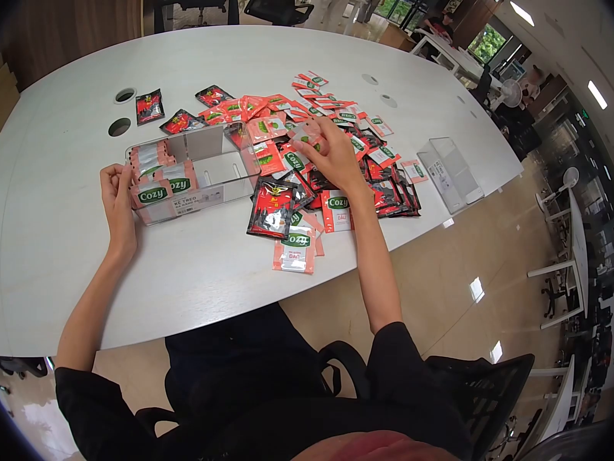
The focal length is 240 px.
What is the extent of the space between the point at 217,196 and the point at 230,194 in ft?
0.147

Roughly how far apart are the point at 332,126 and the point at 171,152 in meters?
0.271

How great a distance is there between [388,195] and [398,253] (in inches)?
34.72

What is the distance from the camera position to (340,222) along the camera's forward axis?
0.426 meters

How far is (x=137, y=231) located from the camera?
305 millimetres

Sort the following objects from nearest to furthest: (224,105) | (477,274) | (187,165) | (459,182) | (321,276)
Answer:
(187,165) < (321,276) < (224,105) < (459,182) < (477,274)

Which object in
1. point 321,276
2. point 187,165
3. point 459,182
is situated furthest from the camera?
point 459,182

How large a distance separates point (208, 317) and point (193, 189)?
0.190 meters

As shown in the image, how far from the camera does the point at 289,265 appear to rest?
1.213 feet

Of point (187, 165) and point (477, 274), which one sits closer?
point (187, 165)

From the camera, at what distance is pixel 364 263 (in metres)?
0.388

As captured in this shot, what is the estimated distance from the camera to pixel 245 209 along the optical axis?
38.7 centimetres

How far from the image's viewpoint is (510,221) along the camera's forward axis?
1884 millimetres

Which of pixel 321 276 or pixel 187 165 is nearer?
pixel 187 165

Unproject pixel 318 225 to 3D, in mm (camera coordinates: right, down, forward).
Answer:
(20, -8, 406)

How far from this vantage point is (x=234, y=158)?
1.354 feet

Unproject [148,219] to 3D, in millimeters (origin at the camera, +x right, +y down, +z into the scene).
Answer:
(-249, -12, 310)

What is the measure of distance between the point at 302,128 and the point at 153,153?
0.254 metres

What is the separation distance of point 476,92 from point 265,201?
2541 millimetres

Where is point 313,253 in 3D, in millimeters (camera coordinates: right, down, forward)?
(10, 37, 378)

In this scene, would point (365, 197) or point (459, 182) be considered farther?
point (459, 182)

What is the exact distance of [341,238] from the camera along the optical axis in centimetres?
42.1

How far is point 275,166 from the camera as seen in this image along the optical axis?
1.358 feet
